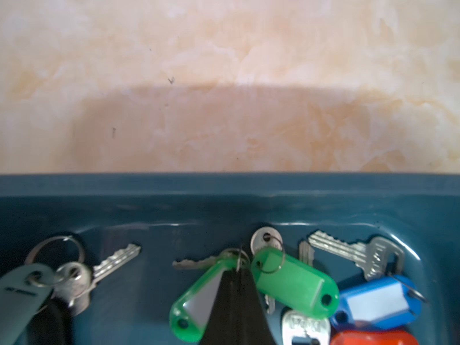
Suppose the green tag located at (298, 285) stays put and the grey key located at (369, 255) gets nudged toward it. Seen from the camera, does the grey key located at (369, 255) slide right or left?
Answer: Left
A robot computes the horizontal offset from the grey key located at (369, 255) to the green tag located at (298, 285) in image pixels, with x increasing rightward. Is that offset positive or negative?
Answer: Negative
